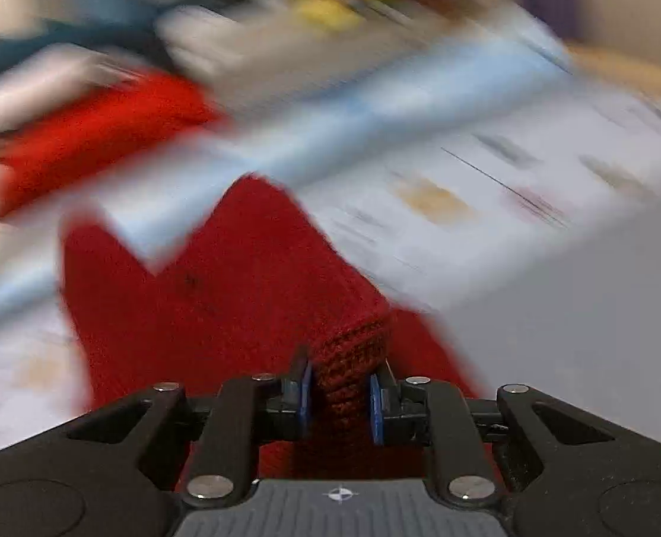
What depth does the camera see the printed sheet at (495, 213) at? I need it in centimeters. Approx. 55.2 cm
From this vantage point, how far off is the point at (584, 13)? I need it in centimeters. Approx. 112.5 cm
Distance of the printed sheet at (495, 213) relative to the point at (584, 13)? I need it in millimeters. Approx. 1147 mm
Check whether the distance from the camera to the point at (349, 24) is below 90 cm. No
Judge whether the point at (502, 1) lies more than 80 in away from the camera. No
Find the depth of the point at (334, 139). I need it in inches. Approx. 33.6 in
